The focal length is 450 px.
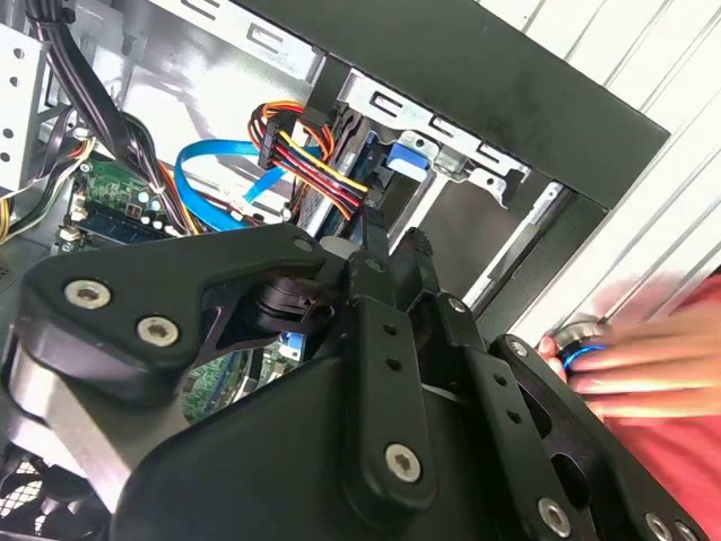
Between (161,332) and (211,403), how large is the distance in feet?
1.30

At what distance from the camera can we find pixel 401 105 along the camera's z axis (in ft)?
0.54

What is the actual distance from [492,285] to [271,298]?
13.1cm

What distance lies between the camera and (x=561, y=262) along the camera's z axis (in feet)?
0.65

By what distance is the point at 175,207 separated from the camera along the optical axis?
0.28m

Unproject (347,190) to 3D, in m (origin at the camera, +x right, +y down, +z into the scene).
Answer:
(-0.006, -0.034, 0.192)

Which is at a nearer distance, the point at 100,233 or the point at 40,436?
the point at 40,436

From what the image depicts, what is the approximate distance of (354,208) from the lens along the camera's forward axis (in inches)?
7.59

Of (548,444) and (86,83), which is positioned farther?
(86,83)

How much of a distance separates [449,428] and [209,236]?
0.203 feet

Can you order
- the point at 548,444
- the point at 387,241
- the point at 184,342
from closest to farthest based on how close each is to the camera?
the point at 184,342, the point at 548,444, the point at 387,241

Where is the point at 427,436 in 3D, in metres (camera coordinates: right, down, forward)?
(0.010, 0.026, 0.069)

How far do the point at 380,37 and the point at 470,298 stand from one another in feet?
0.40

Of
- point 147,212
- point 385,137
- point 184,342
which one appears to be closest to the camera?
point 184,342

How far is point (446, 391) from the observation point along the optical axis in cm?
9.5

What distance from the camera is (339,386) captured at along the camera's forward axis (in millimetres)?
81

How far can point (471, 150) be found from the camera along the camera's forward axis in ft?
0.57

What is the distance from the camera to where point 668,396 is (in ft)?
1.30

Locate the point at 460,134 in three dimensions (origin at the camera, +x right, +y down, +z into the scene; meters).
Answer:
(0.038, -0.052, 0.170)

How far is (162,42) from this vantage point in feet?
0.96

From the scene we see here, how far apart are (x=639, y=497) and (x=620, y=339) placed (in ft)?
1.23

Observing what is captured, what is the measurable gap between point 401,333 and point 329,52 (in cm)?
10.6
